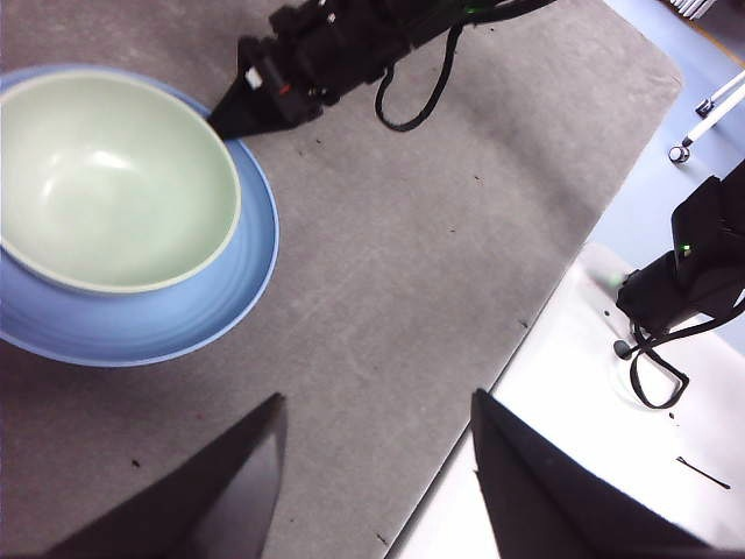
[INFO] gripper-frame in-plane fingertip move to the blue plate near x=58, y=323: left 17.7 centimeters / down 5.2 centimeters
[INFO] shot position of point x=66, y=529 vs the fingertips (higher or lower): lower
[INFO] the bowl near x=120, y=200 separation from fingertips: 28.1 centimeters
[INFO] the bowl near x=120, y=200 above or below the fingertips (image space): above
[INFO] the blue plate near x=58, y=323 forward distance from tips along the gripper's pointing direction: 15.8 centimeters
